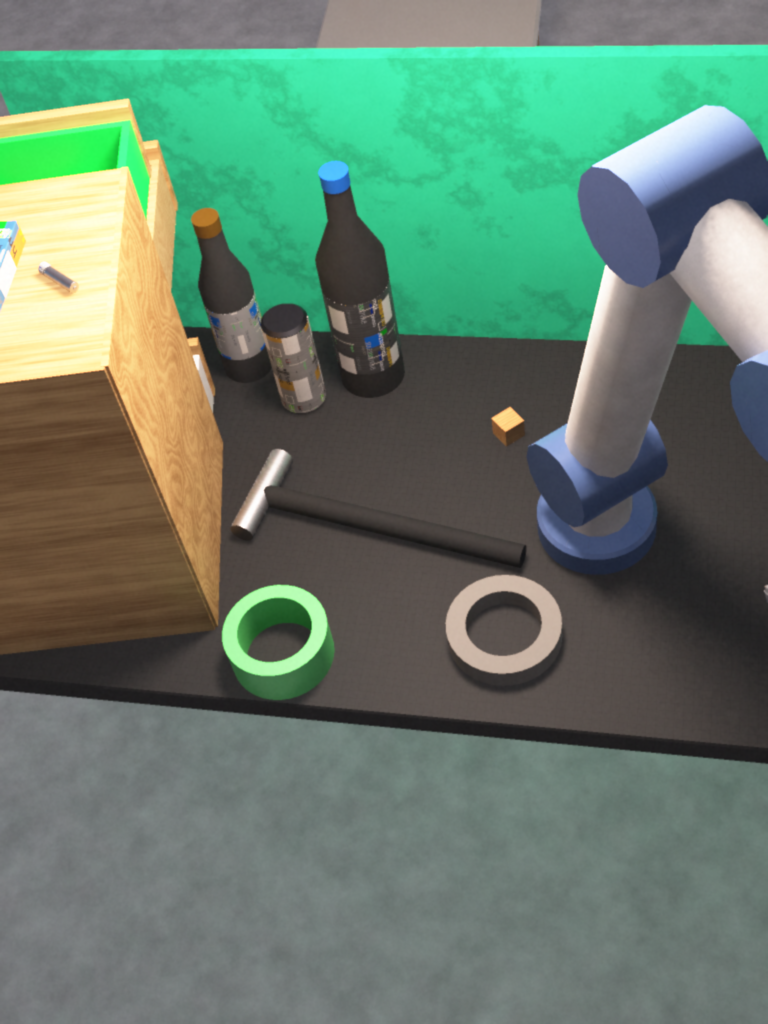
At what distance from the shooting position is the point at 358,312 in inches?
57.72

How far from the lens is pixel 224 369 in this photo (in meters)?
1.63

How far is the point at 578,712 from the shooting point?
51.08 inches

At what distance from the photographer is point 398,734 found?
7.423ft

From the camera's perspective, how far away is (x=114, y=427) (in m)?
1.15

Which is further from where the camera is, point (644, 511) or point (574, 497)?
point (644, 511)

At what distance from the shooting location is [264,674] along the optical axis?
4.303 feet

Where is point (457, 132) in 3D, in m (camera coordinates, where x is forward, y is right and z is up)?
(1.654, 0.090, 0.465)

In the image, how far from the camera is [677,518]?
1.42 metres

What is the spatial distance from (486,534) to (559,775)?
863 millimetres

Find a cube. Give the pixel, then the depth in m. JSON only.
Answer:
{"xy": [508, 426], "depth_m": 1.490}

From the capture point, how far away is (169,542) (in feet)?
4.21

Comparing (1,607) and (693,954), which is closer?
(1,607)

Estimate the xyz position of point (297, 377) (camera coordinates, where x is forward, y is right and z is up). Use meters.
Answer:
(1.521, -0.097, 0.151)

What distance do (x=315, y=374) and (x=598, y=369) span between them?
18.60 inches

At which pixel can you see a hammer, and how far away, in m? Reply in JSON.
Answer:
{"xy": [361, 518], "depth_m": 1.442}

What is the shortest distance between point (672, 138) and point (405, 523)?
1.921 ft

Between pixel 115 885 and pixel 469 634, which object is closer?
pixel 469 634

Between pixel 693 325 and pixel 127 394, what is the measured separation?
962 millimetres
